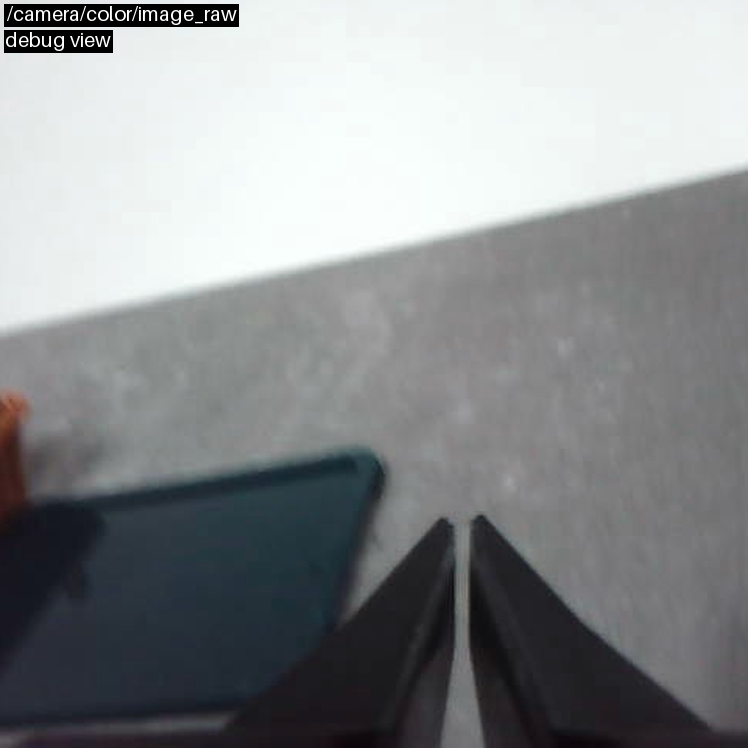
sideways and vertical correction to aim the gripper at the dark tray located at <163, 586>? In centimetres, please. 15.4cm to the left, 16.6cm down
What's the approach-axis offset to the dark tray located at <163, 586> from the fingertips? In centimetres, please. 20.0cm
